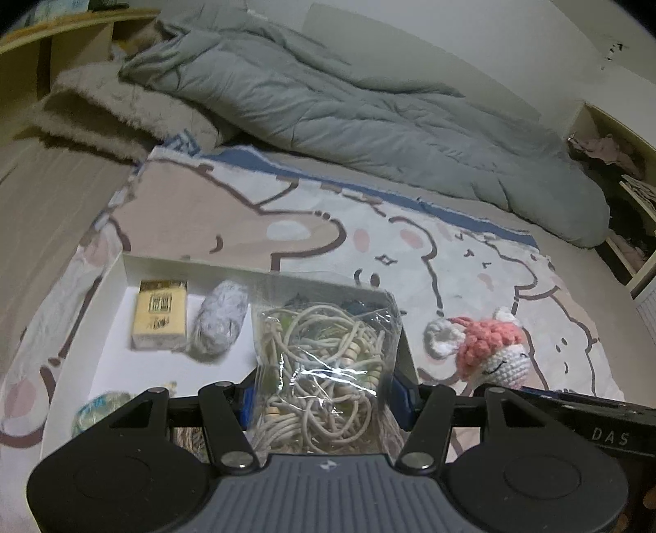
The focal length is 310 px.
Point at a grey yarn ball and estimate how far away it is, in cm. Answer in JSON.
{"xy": [217, 322], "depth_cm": 26.4}
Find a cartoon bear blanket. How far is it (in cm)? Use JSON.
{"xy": [472, 263], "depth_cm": 54.3}
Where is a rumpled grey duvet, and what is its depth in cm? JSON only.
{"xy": [349, 111], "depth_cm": 64.6}
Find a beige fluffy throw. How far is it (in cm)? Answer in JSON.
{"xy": [119, 115], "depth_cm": 39.5}
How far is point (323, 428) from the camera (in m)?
0.116
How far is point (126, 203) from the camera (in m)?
0.345
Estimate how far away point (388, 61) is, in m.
0.874
